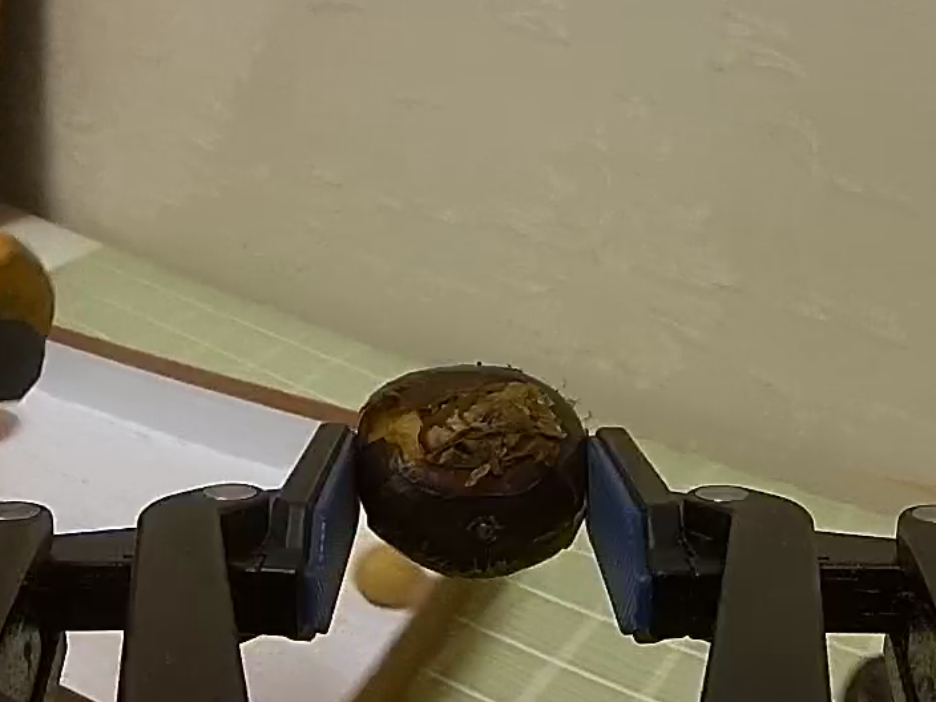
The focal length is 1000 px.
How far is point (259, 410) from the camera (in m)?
0.483
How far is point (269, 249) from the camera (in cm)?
69.9
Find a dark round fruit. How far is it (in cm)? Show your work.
Location: (471, 459)
Endpoints: (471, 366), (471, 576)
Span in the image = 576 - 366 = 210 px
Real span ~ 3.1 cm
Distance = focal length * real span / span in the image = 1000 * 3.1 / 210 = 14.8 cm
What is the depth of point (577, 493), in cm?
13.8
